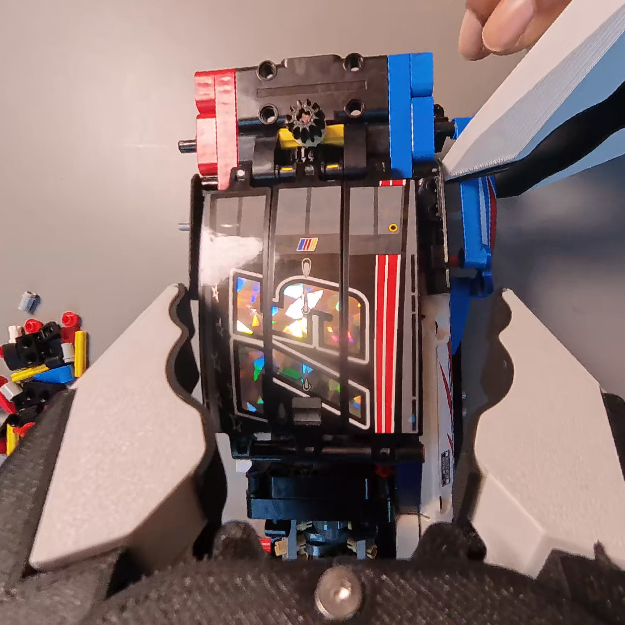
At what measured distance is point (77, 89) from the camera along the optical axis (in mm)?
218

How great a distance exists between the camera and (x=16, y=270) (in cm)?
22.4

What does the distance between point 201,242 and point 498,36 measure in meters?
0.108

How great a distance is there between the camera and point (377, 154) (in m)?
0.134

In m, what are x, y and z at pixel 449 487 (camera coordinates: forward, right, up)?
(0.135, 0.049, -0.062)

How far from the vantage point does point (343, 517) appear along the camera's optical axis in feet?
0.427

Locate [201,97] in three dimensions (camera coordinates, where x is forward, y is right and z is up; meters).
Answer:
(0.145, -0.038, 0.075)

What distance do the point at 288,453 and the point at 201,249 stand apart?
0.071m

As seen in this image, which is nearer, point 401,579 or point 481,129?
point 401,579

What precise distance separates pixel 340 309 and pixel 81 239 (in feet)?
0.535

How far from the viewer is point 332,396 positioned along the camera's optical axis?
0.122 meters

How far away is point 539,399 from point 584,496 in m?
0.022

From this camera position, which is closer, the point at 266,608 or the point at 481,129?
the point at 266,608

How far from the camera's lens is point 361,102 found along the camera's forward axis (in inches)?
5.29

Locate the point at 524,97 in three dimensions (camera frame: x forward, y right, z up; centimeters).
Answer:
(10.9, 6.1, 6.0)

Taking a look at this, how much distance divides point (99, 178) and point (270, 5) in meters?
0.122

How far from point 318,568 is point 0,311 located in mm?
241

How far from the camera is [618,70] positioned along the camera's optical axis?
0.100 metres

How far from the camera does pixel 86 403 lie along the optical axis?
0.086m

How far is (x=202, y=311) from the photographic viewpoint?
0.436ft
